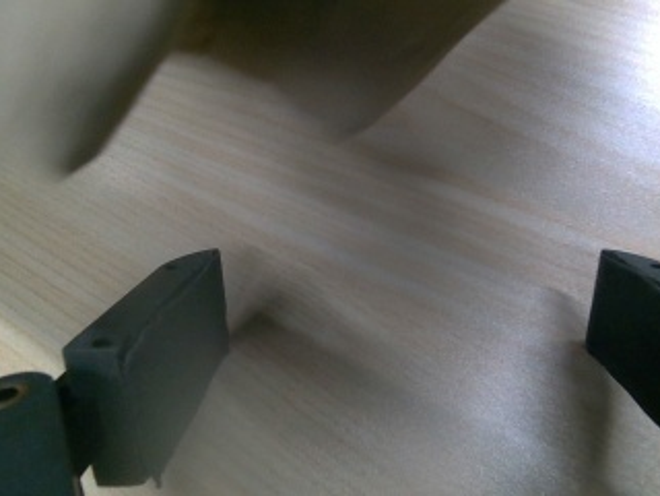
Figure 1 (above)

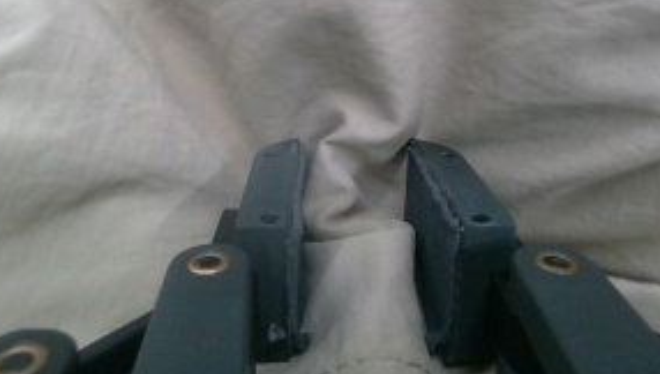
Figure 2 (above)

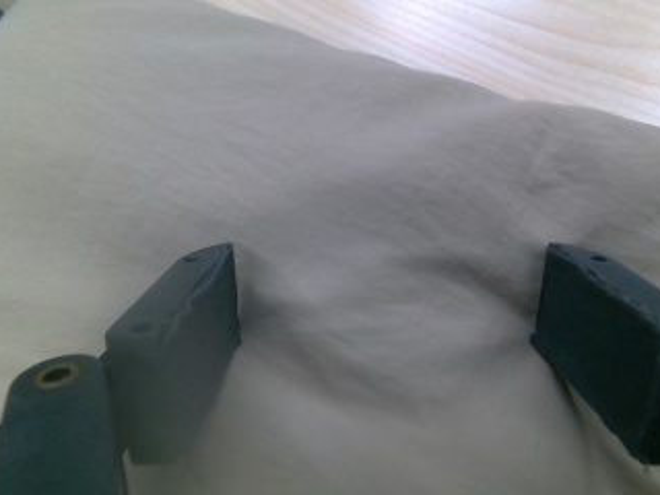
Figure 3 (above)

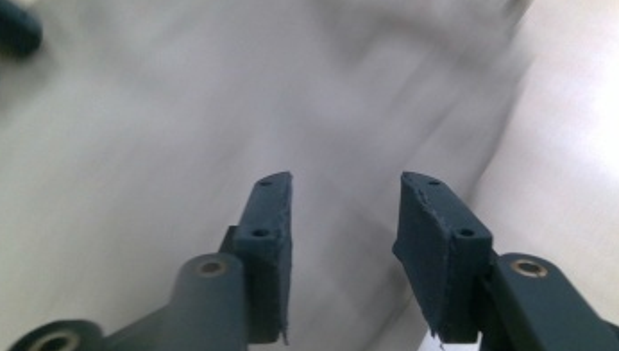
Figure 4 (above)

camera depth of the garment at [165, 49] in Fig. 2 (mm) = 112
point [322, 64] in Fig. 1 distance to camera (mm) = 147
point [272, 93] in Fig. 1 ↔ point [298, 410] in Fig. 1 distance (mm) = 95
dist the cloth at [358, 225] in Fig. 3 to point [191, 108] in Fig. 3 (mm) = 73
